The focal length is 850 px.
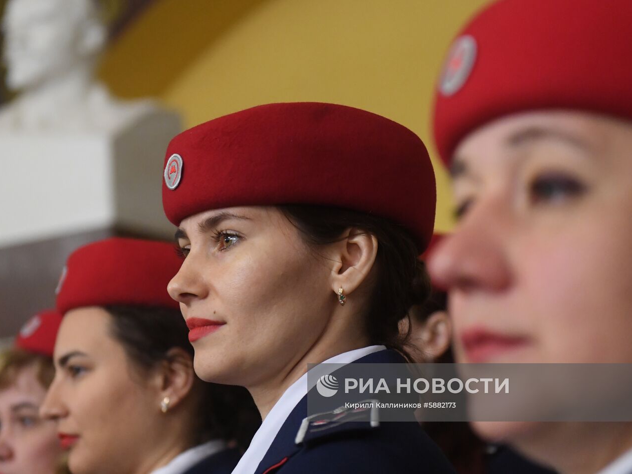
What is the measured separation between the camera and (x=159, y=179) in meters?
4.10

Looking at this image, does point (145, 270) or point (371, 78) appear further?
point (371, 78)

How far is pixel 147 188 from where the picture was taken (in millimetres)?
4000

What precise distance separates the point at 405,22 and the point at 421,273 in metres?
2.86

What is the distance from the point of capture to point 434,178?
4.69ft

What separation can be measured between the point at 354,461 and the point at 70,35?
3508 mm

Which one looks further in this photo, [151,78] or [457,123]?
[151,78]

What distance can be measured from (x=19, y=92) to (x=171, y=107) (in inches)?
37.1

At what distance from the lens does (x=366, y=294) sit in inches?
54.7

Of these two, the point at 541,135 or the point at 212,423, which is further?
the point at 212,423

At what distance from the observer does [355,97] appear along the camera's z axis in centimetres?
407

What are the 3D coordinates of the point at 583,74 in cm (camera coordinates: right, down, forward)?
(21, -13, 69)

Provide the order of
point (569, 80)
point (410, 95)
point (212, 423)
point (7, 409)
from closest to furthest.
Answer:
point (569, 80) < point (212, 423) < point (7, 409) < point (410, 95)

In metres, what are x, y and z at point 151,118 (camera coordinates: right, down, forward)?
(-0.80, -0.57, 4.11)

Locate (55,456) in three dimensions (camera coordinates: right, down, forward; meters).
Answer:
(-0.76, 0.64, 2.49)

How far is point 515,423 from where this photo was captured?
0.67m

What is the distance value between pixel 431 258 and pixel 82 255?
1.55 metres

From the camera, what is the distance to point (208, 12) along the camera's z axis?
5282 millimetres

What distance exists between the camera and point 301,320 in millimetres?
1318

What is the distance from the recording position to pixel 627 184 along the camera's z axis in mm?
661

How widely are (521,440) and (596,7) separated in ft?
1.18

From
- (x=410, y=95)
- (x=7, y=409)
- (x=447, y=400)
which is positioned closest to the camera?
(x=447, y=400)

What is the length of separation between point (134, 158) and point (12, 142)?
63cm
